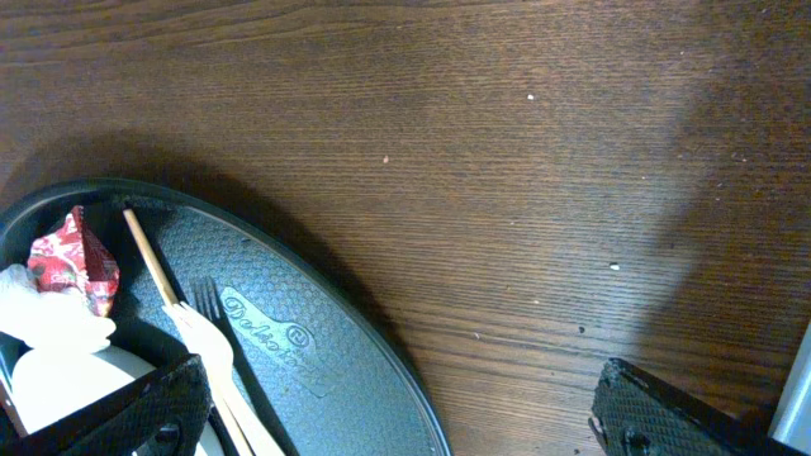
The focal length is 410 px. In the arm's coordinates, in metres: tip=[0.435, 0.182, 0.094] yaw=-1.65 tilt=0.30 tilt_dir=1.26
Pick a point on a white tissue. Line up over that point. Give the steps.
White tissue: pixel (48, 318)
Going straight down, the gripper lands at: (468, 228)
Error right in the picture ≈ -0.251 m
Error up in the picture ≈ -0.077 m
Picture right, in the arm's axes = (cos(yaw), sin(yaw)) = (cos(-1.65), sin(-1.65)) = (-0.079, -0.997)
Picture up, in the arm's axes = (-sin(yaw), cos(yaw)) = (0.997, -0.079)
Move = error right × picture right + error up × picture up = -0.251 × (-0.079, -0.997) + (-0.077) × (0.997, -0.079) = (-0.057, 0.256) m
Goal = tip + move = (0.435, 0.182) + (-0.057, 0.256) = (0.378, 0.438) m
Length of the move = √((-0.057)² + 0.256²) = 0.262 m
Lined up before the move (within 0.02 m)? 0.262 ≥ 0.02, so no
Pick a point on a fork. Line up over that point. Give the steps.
Fork: pixel (241, 411)
Going straight down, the gripper lands at: (468, 228)
Error right in the picture ≈ -0.137 m
Error up in the picture ≈ -0.140 m
Picture right, in the arm's axes = (cos(yaw), sin(yaw)) = (cos(-1.65), sin(-1.65)) = (-0.079, -0.997)
Picture up, in the arm's axes = (-sin(yaw), cos(yaw)) = (0.997, -0.079)
Move = error right × picture right + error up × picture up = -0.137 × (-0.079, -0.997) + (-0.140) × (0.997, -0.079) = (-0.129, 0.148) m
Goal = tip + move = (0.435, 0.182) + (-0.129, 0.148) = (0.306, 0.330) m
Length of the move = √((-0.129)² + 0.148²) = 0.196 m
Lined up before the move (within 0.02 m)? 0.196 ≥ 0.02, so no
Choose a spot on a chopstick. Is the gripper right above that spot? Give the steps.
Chopstick: pixel (153, 265)
Going straight down, the gripper lands at: (468, 228)
Error right in the picture ≈ -0.184 m
Error up in the picture ≈ -0.043 m
Picture right, in the arm's axes = (cos(yaw), sin(yaw)) = (cos(-1.65), sin(-1.65)) = (-0.079, -0.997)
Picture up, in the arm's axes = (-sin(yaw), cos(yaw)) = (0.997, -0.079)
Move = error right × picture right + error up × picture up = -0.184 × (-0.079, -0.997) + (-0.043) × (0.997, -0.079) = (-0.028, 0.187) m
Goal = tip + move = (0.435, 0.182) + (-0.028, 0.187) = (0.407, 0.369) m
Length of the move = √((-0.028)² + 0.187²) = 0.189 m
Lined up (within 0.02 m)? 0.189 ≥ 0.02, so no
